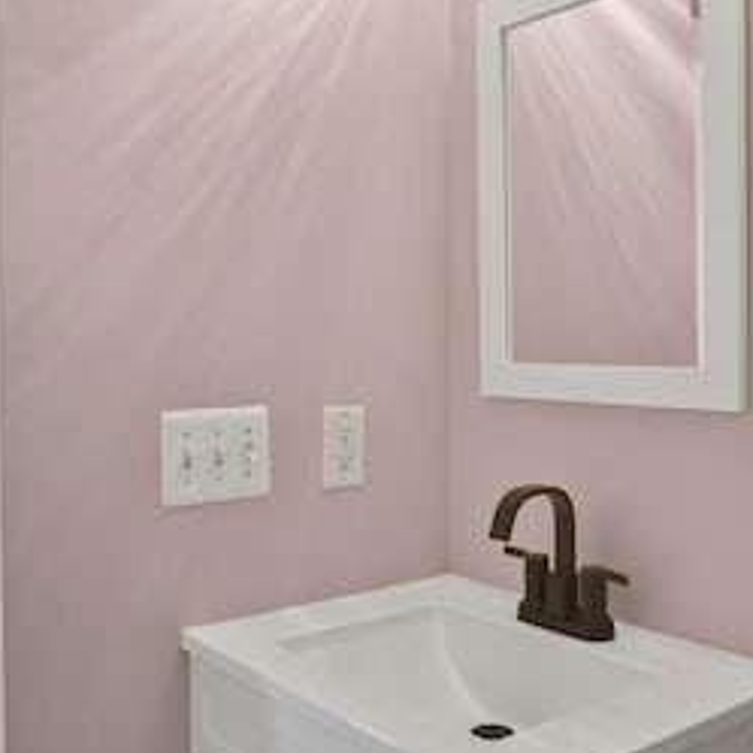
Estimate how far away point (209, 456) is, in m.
1.365
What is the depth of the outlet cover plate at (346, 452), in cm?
150.6
